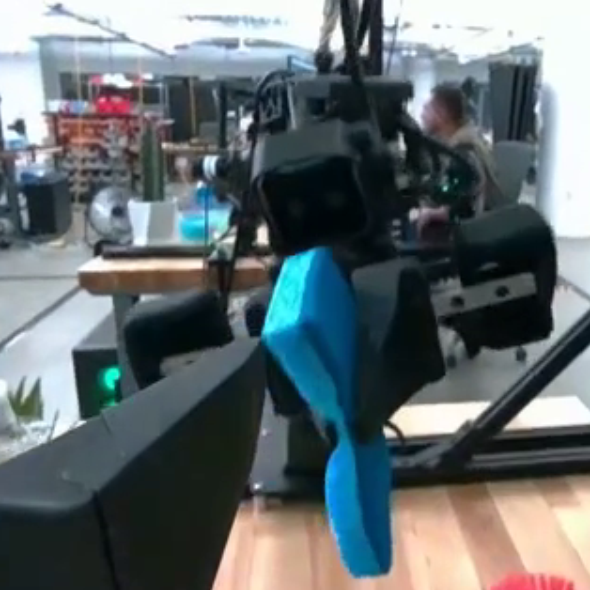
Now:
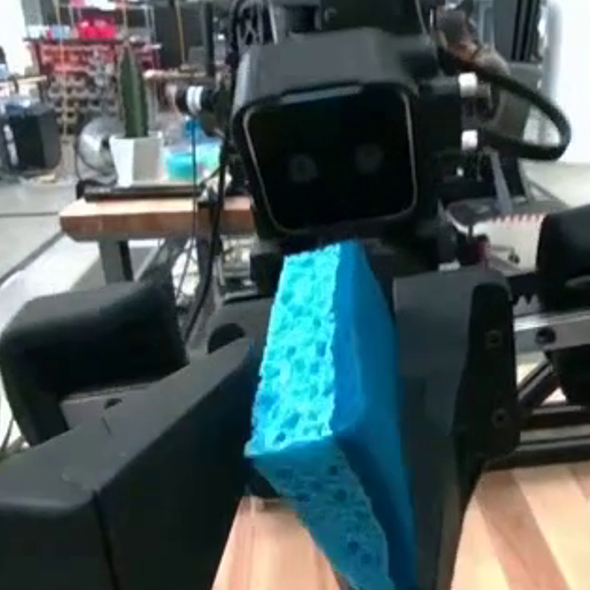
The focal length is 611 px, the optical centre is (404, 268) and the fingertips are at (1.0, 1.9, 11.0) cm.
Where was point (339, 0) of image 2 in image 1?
[342, 94]
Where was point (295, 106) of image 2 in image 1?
[289, 173]
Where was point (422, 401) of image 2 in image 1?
[367, 334]
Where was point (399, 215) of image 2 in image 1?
[360, 233]
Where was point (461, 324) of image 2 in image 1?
[392, 293]
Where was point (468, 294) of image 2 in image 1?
[397, 274]
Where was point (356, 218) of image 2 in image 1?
[330, 235]
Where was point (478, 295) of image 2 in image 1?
[403, 275]
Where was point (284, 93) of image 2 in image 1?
[282, 164]
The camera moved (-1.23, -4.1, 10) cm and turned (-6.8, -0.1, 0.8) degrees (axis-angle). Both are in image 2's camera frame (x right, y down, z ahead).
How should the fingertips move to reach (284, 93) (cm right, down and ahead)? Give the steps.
In image 1: (282, 164)
Lens distortion: small
Without the rotation = (282, 164) rotated by (6.8, 0.1, -0.8) degrees = (278, 89)
Disparity in x = 278 - 284 = -6 px, too small to triangulate
Depth by eye ≈ 16.0 cm
Right of the camera = (x - centre x) × depth / focal length = (284 - 404) × 16.0 / 611 = -3.1 cm
Down from the camera = (y - centre y) × depth / focal length = (93 - 268) × 16.0 / 611 = -4.6 cm
Offset = (right, down, depth) - fingertips = (-3.1, -4.6, 16.0) - (1.0, 1.9, 11.0) = (-4.1, -6.5, 5.0) cm
Would closing now pinch that exact spot? no
